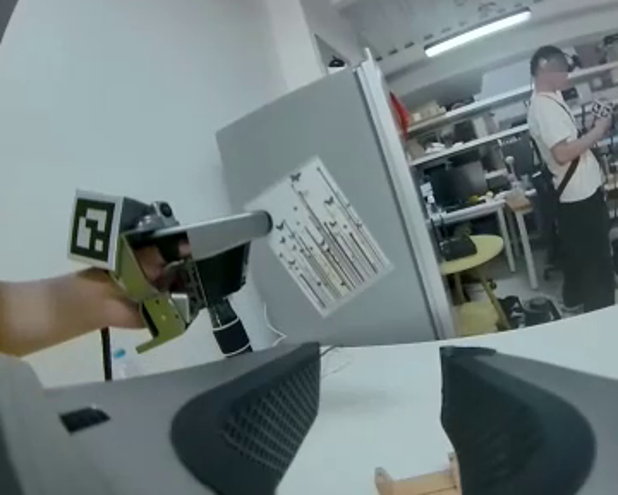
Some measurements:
> does the thin white printed card at (316, 236) exceed 60cm in distance from the camera
True or false?
False
> Say the depth of the surface at (158, 102). Use a full sentence.
The surface at (158, 102) is at a depth of 77.6cm.
> What distance separates the surface at (169, 234) from the camera? Use a full sentence.
The distance from the camera to the surface at (169, 234) is 23.0cm.
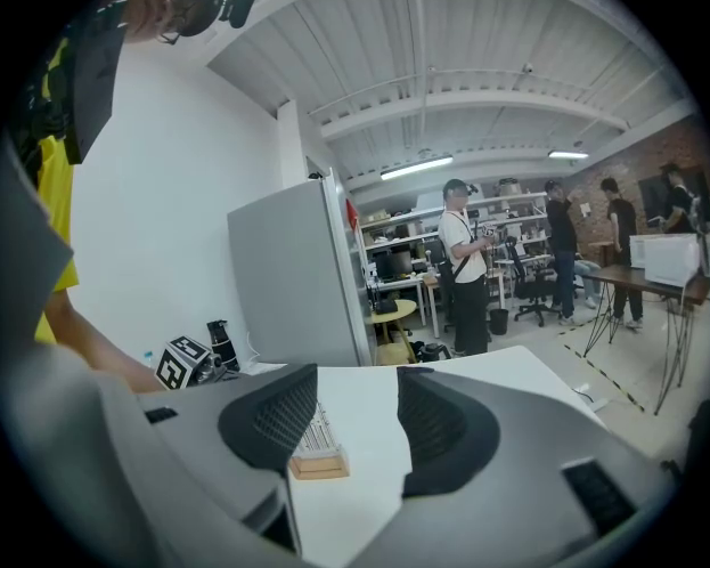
> does the surface at (410, 248) exceed 630cm in distance from the camera
True or false?
False
> Say the depth of the surface at (500, 210). Use a full sentence.
The surface at (500, 210) is at a depth of 257.0cm.
> What distance separates the surface at (429, 324) from the camera? Use a full sentence.
The distance from the camera to the surface at (429, 324) is 239.6cm.
